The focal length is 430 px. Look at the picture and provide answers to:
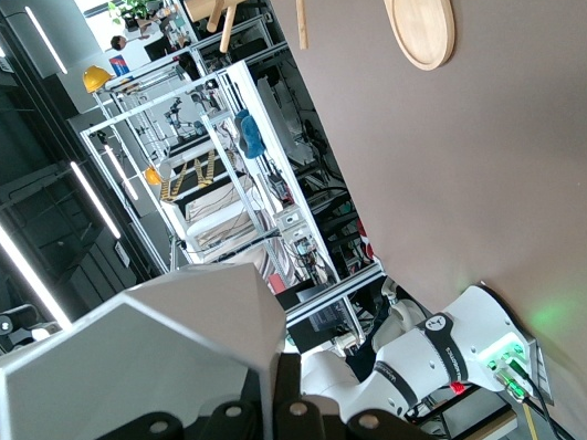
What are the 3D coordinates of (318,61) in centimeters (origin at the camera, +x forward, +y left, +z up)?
(111.7, -6.7, 41.6)

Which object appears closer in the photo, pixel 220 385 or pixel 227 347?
pixel 227 347

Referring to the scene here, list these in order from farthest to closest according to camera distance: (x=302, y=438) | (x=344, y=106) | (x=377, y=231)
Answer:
1. (x=377, y=231)
2. (x=344, y=106)
3. (x=302, y=438)

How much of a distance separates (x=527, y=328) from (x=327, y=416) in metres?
0.762

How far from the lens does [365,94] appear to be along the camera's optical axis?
937mm

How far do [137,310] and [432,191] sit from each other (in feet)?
2.582

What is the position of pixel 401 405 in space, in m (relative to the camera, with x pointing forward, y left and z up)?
(0.773, -0.198, -0.338)

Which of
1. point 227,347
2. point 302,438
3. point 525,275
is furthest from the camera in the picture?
point 525,275

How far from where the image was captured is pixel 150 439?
0.105m

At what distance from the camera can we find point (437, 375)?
2.565 feet

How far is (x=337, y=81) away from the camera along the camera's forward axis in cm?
106.3

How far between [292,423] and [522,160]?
55.5 cm

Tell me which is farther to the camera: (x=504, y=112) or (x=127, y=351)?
(x=504, y=112)

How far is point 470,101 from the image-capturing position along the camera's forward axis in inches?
23.63

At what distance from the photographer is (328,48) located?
1014 mm

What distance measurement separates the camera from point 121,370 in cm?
16.4

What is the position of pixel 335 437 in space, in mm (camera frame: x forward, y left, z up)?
(112, -11, -57)

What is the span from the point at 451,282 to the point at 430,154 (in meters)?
0.356

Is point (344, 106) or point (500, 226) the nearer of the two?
point (500, 226)

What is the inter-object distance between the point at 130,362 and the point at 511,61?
51.4cm

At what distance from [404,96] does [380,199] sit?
439 mm

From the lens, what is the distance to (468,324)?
79.1 cm

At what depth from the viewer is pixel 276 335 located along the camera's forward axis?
0.160m
